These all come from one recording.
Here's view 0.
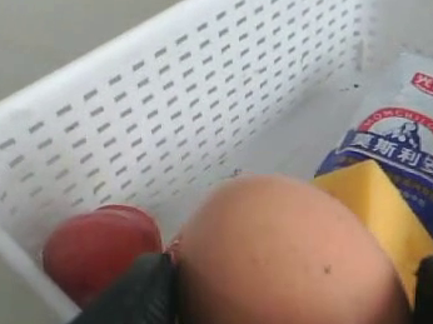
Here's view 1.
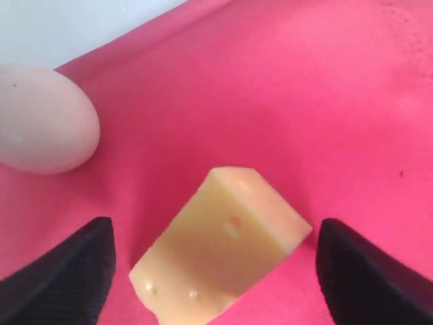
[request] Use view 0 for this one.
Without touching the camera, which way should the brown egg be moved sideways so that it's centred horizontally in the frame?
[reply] Left.
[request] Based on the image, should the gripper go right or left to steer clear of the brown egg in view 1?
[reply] Right.
